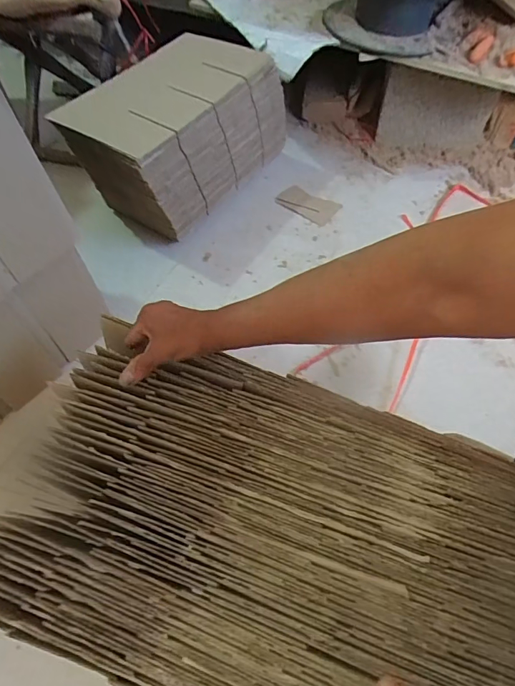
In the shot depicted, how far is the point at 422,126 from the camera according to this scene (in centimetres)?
95.2

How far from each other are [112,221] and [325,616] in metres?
0.762

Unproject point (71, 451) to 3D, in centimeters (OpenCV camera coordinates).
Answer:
(-18.4, 10.7, 41.7)

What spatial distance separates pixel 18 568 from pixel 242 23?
3.047 ft

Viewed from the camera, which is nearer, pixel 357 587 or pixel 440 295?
pixel 440 295

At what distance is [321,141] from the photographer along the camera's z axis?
1.035 m

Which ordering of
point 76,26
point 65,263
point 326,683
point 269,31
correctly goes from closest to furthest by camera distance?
point 326,683 → point 65,263 → point 76,26 → point 269,31

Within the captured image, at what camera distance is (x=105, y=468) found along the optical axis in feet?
1.336

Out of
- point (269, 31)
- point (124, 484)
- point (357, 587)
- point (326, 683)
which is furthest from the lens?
point (269, 31)

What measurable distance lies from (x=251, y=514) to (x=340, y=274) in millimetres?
227

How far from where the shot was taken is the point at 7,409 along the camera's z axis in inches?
24.52

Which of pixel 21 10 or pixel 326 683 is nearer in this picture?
pixel 326 683

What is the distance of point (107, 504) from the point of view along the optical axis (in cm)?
39.0

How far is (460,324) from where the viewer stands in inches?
11.20

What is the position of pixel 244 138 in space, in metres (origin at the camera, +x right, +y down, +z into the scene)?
(-0.023, -0.379, 0.787)

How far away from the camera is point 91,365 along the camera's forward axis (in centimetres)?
46.8

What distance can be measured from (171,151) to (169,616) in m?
0.605

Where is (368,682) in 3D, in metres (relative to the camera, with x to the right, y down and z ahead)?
(0.084, 0.256, 0.320)

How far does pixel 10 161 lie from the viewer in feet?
1.482

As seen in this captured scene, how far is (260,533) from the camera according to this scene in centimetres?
37.5

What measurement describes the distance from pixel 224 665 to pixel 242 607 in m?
0.040

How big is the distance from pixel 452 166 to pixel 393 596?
2.988 feet

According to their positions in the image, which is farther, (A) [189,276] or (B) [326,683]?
(A) [189,276]
